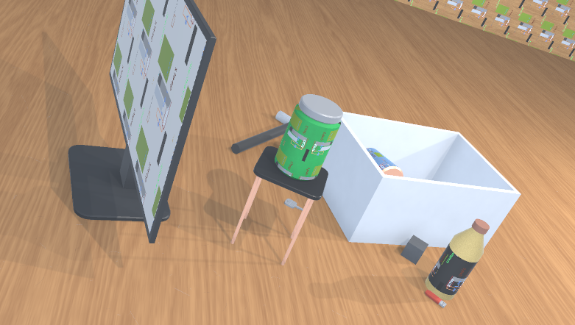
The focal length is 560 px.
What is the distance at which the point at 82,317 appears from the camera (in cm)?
79.6

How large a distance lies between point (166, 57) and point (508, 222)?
1.080 metres

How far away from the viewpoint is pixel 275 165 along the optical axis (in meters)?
0.995

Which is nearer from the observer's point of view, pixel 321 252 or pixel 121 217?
pixel 121 217

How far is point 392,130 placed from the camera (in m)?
1.372

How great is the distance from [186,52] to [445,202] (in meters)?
0.693

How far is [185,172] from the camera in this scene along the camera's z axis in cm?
118.4

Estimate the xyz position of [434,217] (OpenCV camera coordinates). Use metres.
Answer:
(0.319, 0.119, 1.218)

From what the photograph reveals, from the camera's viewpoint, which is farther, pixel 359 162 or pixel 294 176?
pixel 359 162

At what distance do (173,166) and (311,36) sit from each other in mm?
1658

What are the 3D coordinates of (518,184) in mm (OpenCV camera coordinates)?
(722, 70, 1760)

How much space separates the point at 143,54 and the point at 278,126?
0.553m

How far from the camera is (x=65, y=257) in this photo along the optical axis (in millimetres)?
875

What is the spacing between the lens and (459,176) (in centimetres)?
142.7

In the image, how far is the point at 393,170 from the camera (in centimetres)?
124.4

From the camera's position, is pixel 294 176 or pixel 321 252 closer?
pixel 294 176

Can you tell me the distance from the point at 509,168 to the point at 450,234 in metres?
0.703

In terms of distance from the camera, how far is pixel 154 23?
910mm

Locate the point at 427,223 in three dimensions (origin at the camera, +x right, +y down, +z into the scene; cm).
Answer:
(30.4, 13.4, 122.4)

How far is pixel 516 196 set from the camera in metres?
1.264

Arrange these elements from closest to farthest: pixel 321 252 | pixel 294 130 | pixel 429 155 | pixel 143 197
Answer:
pixel 143 197, pixel 294 130, pixel 321 252, pixel 429 155

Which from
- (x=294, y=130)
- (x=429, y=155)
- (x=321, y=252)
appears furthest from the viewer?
(x=429, y=155)

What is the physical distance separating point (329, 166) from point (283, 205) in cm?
15.3
